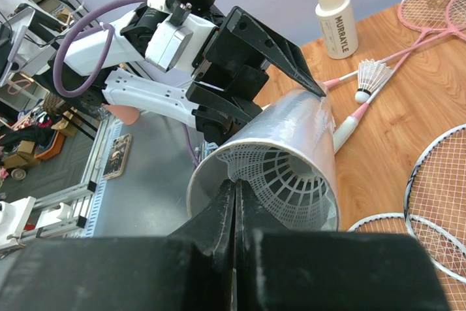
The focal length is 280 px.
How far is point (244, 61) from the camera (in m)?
0.318
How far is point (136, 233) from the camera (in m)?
0.657
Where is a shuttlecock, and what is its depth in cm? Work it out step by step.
Position in the image: (374, 70)
Edge pixels: (358, 71), (377, 87)
Size in pixels = √((377 - 358)² + (87 - 71)²) = 25 px
Actual size ≈ 4.8 cm
Depth = focal length × actual size / size in pixels = 280 × 4.8 / 25 = 53.8 cm
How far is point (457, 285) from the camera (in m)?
0.351
